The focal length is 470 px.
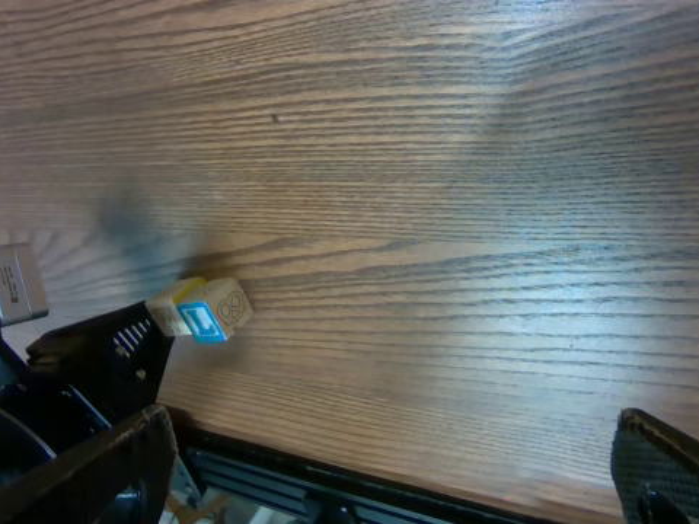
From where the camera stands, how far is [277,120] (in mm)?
244

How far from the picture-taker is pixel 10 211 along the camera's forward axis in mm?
412

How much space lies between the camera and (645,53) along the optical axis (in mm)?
156

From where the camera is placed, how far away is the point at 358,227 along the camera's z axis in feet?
0.83

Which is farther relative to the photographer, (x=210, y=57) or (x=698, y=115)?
(x=210, y=57)

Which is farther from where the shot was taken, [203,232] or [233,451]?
[233,451]

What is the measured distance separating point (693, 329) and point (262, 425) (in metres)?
0.32

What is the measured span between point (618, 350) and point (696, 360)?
33 millimetres

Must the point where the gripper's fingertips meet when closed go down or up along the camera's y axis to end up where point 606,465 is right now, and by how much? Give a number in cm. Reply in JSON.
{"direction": "down", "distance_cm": 8.1}

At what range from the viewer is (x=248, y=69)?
23.6 centimetres

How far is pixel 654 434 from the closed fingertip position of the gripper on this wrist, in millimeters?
48

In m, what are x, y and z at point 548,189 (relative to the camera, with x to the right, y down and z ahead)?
(0.086, -0.031, 0.196)

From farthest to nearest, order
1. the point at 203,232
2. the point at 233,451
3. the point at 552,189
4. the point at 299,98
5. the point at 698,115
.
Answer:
1. the point at 233,451
2. the point at 203,232
3. the point at 299,98
4. the point at 552,189
5. the point at 698,115

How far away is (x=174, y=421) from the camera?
1.563 feet

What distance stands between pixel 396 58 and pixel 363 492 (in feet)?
1.00

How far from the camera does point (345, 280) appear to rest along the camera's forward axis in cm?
27.6

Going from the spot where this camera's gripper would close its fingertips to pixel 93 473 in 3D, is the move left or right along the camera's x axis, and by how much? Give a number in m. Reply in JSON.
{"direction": "left", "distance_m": 0.046}

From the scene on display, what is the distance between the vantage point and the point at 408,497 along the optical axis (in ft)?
1.13

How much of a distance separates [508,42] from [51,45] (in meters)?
0.27

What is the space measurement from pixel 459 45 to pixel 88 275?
35.5 centimetres

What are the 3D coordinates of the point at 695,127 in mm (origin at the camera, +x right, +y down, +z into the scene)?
(125, -49, 159)

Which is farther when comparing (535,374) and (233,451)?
(233,451)

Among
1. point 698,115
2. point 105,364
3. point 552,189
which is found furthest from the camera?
point 105,364

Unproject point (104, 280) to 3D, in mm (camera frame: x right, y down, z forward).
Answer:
(-197, 15, 400)

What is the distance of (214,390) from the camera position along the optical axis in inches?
16.11

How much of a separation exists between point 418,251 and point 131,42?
7.50 inches

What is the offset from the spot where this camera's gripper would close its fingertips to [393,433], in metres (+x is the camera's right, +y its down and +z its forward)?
(0.023, 0.085, 0.233)
